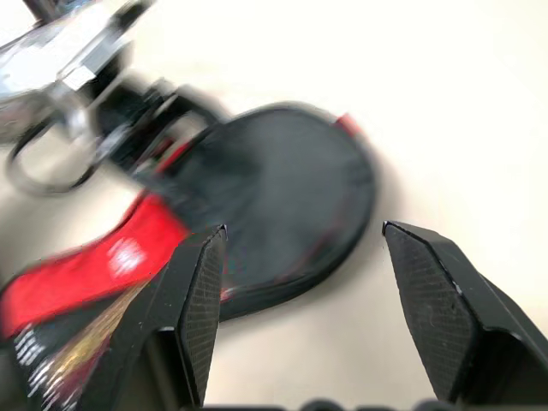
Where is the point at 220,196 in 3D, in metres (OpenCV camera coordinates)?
(-0.039, -0.007, 0.269)

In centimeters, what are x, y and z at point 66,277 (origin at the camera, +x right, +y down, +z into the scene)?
(-15.0, 5.4, 24.8)

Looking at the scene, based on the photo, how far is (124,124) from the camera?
0.852 feet

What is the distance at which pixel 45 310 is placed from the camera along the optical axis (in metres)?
0.232

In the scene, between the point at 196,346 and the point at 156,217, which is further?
the point at 156,217

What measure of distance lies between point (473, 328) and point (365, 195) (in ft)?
0.602

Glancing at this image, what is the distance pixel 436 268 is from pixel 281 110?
0.824 feet

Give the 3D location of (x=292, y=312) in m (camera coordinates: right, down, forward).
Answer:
(0.014, 0.068, 0.213)

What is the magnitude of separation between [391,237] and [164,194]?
0.651ft

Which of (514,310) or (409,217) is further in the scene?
(409,217)

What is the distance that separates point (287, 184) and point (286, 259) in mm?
64

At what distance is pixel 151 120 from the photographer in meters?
0.270

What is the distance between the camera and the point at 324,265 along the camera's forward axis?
21.7 cm

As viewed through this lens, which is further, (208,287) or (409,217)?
(409,217)

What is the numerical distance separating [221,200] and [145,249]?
0.067 metres

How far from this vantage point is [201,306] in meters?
0.073

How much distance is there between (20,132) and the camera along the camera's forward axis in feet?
0.956

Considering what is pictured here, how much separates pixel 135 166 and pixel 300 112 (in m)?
0.147

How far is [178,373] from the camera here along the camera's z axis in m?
0.064

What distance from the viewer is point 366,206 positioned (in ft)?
0.769

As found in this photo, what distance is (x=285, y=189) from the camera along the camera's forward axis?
0.858 ft
